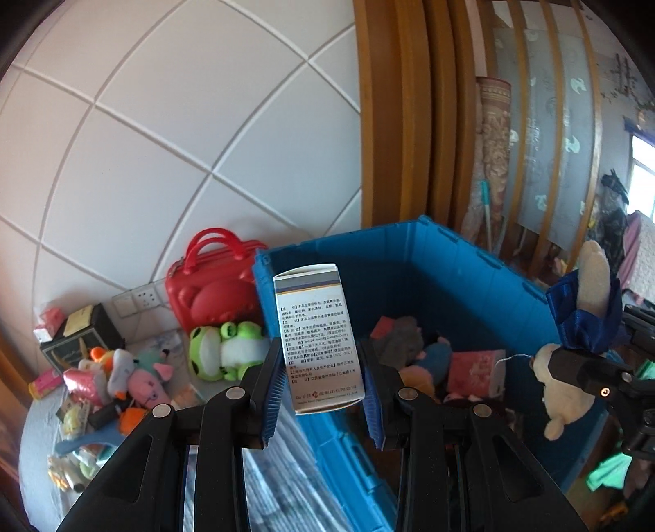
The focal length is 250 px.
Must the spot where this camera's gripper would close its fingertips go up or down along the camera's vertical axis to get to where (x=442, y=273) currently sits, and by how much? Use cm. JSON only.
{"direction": "up", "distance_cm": 5.0}

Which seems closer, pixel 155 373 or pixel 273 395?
pixel 273 395

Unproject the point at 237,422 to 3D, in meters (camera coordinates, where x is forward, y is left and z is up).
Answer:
(0.070, 0.028, -0.046)

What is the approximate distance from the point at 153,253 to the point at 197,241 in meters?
0.159

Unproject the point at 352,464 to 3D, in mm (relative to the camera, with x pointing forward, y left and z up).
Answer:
(164, -23, -148)

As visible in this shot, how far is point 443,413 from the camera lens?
0.232ft

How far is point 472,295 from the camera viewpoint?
0.461m

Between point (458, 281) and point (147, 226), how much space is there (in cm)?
78.8

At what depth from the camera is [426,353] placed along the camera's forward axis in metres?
0.507

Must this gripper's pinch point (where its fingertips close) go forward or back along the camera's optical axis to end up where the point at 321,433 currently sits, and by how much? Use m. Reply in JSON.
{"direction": "forward", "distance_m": 0.070}

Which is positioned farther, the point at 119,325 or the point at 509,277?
the point at 119,325

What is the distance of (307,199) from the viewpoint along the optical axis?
755mm

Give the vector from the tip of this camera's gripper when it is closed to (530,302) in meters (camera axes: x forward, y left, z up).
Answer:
(0.197, -0.357, -0.003)

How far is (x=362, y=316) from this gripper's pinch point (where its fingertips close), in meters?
0.530

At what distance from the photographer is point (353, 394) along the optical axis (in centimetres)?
9.5

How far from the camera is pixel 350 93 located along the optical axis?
0.625 meters

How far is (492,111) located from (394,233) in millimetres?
852

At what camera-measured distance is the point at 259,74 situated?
49.2 cm

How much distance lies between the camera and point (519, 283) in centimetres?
34.8

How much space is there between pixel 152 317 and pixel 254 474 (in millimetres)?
572

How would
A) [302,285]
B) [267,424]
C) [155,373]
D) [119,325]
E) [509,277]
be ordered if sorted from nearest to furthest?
[267,424] < [302,285] < [509,277] < [155,373] < [119,325]

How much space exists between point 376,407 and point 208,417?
5.5 centimetres

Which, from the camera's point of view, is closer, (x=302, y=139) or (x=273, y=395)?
(x=273, y=395)

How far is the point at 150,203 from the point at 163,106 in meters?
0.264

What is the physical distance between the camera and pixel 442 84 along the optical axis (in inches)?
22.20

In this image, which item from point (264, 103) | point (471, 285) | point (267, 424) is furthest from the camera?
point (264, 103)

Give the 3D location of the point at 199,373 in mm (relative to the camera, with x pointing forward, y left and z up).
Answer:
(532, 300, -224)
